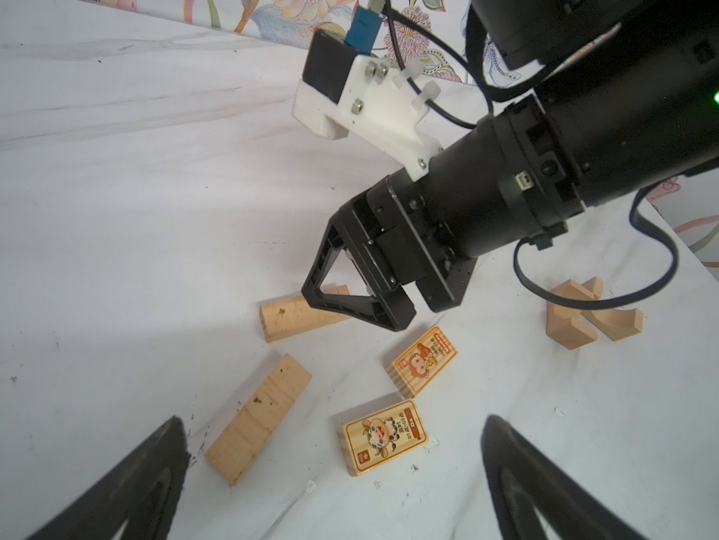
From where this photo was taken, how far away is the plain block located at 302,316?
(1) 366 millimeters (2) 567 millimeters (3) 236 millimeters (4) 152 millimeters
3
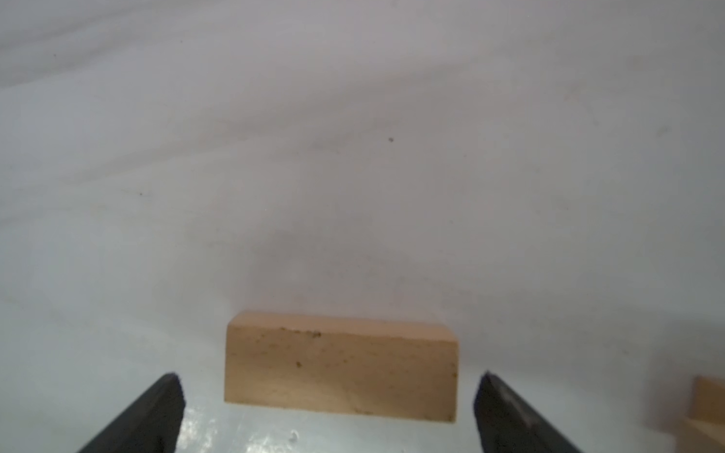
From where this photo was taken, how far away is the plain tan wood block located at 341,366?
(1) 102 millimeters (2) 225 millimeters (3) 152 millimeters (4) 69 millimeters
1
